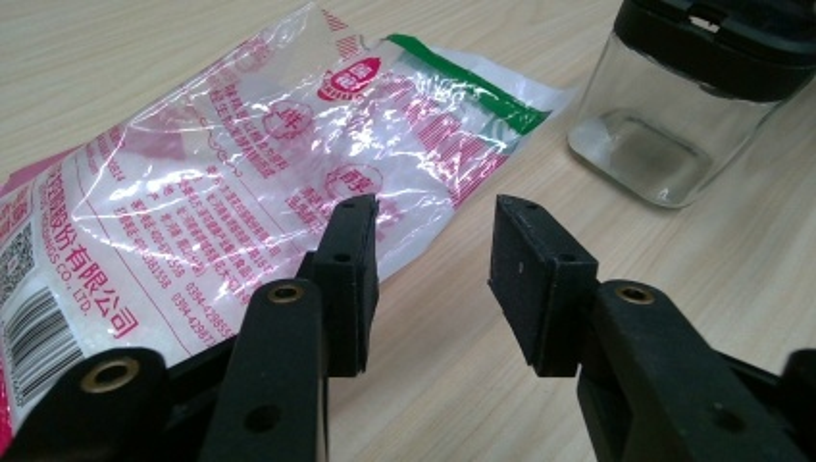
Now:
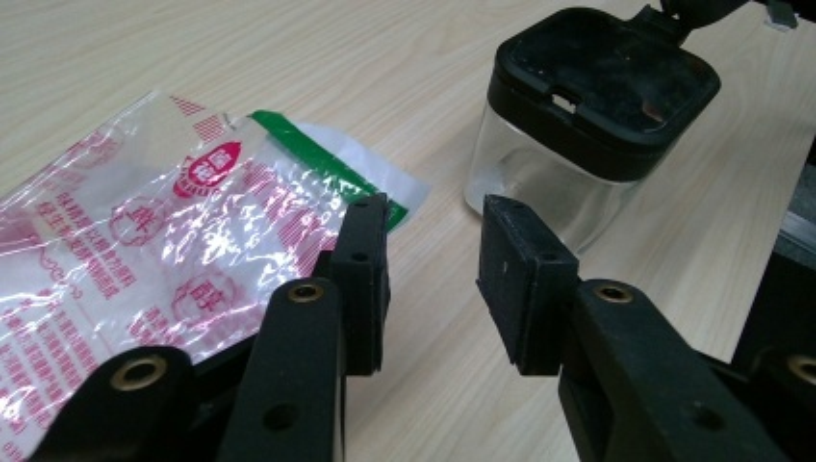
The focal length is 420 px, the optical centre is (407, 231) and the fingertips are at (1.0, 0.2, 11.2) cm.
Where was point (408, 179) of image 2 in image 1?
[547, 89]
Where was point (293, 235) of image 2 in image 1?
[433, 136]
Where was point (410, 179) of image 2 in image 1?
[549, 89]
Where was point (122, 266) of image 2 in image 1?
[275, 154]
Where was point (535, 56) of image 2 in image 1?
out of view
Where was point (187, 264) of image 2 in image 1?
[335, 155]
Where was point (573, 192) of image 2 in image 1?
[688, 133]
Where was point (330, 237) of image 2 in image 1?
[470, 138]
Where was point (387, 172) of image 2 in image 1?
[524, 84]
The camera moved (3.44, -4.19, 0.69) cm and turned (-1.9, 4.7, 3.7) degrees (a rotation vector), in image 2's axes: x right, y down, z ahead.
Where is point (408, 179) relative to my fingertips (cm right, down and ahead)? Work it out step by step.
In image 1: (547, 89)
Lens distortion: small
With the camera's turn undone = (547, 89) rotated by (1.9, -4.7, -3.7) degrees = (501, 69)
Parallax in y = 69 - 179 = -110 px
Pixels from centre = 69 - 231 = -162 px
Depth = (focal length · move down - pixels from centre · move ahead) / parallax = (420 · (-4.19) - (-162) · 0.69) / (-110) = (-1759.8 - (-111.78)) / (-110) = -1648.02 / (-110) = 15.0 cm
Right of the camera = (x - centre x) · depth / focal length = (408 - 407) · 15.0 / 420 = 0.0 cm
Down from the camera = (y - centre y) · depth / focal length = (179 - 231) · 15.0 / 420 = -1.9 cm
From the fingertips = (right, down, depth) - fingertips = (0.0, -1.9, 15.0) - (1.0, 0.2, 11.2) = (-1.0, -2.1, 3.8) cm
Between the fingers? no
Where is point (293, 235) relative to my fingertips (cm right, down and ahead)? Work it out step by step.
In image 1: (433, 136)
Lens distortion: small
With the camera's turn undone = (433, 136) rotated by (1.9, -4.7, -3.7) degrees = (392, 121)
Parallax in y = 121 - 235 = -114 px
Pixels from centre = 121 - 231 = -110 px
Depth = (focal length · move down - pixels from centre · move ahead) / parallax = (420 · (-4.19) - (-110) · 0.69) / (-114) = (-1759.8 - (-75.9)) / (-114) = -1683.9 / (-114) = 14.8 cm
Right of the camera = (x - centre x) · depth / focal length = (293 - 407) · 14.8 / 420 = -4.0 cm
Down from the camera = (y - centre y) · depth / focal length = (235 - 231) · 14.8 / 420 = 0.1 cm
From the fingertips = (right, down, depth) - fingertips = (-4.0, 0.1, 14.8) - (1.0, 0.2, 11.2) = (-5.0, -0.1, 3.6) cm
Between the fingers? no
